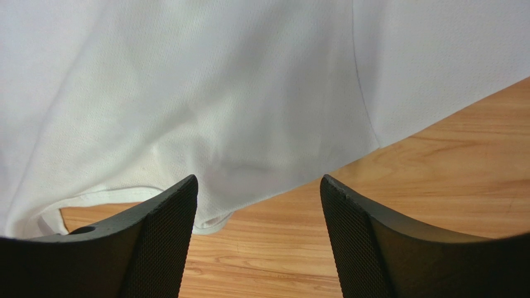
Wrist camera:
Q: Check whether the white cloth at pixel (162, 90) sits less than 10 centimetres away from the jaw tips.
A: yes
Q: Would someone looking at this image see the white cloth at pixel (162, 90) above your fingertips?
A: yes
